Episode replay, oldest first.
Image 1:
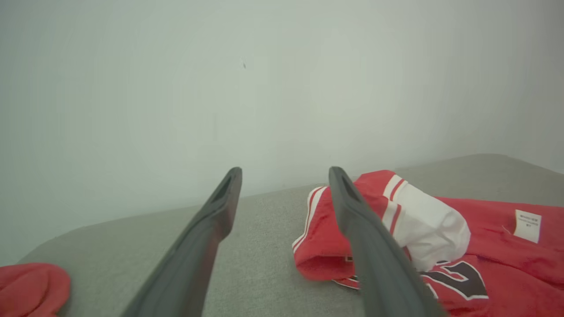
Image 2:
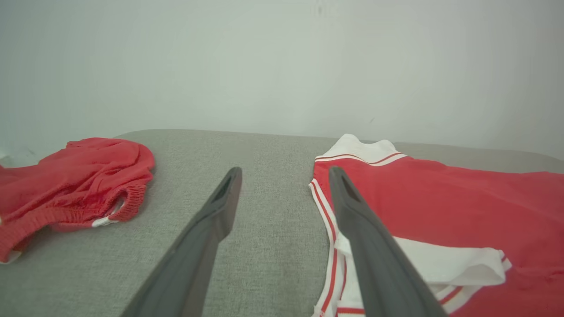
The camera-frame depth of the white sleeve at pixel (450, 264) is 18.0cm.
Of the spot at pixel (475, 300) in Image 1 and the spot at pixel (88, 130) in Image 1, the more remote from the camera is the spot at pixel (88, 130) in Image 1.
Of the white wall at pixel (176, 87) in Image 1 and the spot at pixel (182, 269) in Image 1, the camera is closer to the spot at pixel (182, 269) in Image 1.
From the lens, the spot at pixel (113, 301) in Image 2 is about 16.7cm away.
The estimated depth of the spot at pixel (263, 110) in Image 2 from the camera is 60.7cm.
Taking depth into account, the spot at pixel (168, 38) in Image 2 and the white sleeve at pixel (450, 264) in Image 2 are 67.4cm apart.
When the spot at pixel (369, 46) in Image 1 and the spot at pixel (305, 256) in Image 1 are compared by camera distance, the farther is the spot at pixel (369, 46) in Image 1.
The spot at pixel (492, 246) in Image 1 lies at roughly 23.6cm from the camera.
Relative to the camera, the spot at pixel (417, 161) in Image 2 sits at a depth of 34.3cm.
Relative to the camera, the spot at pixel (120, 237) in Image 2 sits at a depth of 21.4cm.
